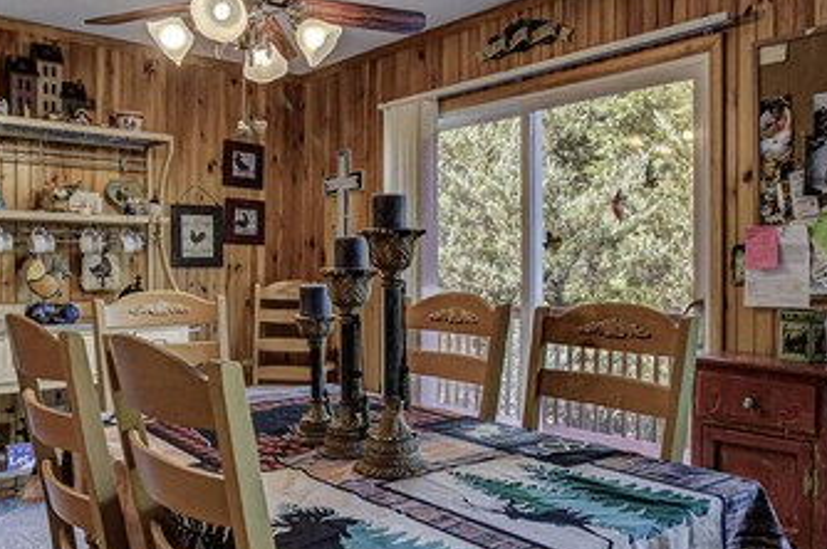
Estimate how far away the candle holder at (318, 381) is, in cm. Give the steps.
Edges: (315, 319), (312, 446)
Real size ≈ 28.8 cm
Apparent size = sqrt((315 - 312)^2 + (446 - 319)^2) = 127 px
Focal length ≈ 790 px
Distance from the camera = focal length * real size / apparent size = 790 * 28.8 / 127 = 179.1 cm
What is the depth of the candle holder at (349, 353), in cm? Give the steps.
Edges: (352, 272), (346, 459)
Real size ≈ 38.8 cm
Apparent size = sqrt((352 - 346)^2 + (459 - 272)^2) = 187 px
Distance from the camera = focal length * real size / apparent size = 790 * 38.8 / 187 = 163.9 cm
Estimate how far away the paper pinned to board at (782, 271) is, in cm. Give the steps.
Edges: (776, 226), (776, 309)
Real size ≈ 27.8 cm
Apparent size = 309 - 226 = 83 px
Distance from the camera = focal length * real size / apparent size = 790 * 27.8 / 83 = 264.6 cm
